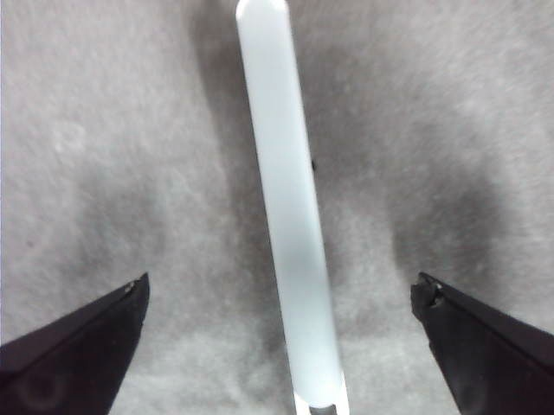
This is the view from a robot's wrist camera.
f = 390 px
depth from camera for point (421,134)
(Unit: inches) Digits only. 6.4
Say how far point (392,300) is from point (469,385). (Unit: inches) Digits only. 2.1
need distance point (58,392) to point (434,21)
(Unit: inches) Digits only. 7.3
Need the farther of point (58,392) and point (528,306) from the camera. point (528,306)
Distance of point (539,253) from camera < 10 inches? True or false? True.
